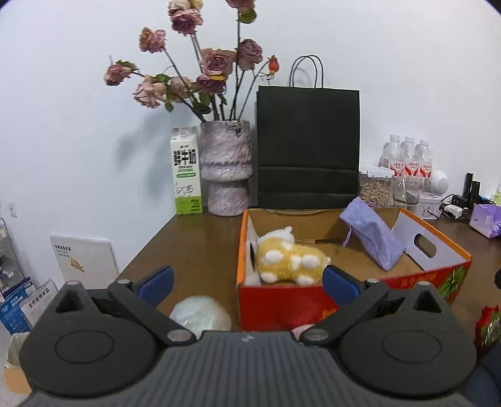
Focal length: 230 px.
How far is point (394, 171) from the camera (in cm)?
57.8
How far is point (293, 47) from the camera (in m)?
0.546
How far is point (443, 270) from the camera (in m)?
0.207
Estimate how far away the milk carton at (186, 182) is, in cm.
62.3
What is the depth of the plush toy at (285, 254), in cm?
32.9
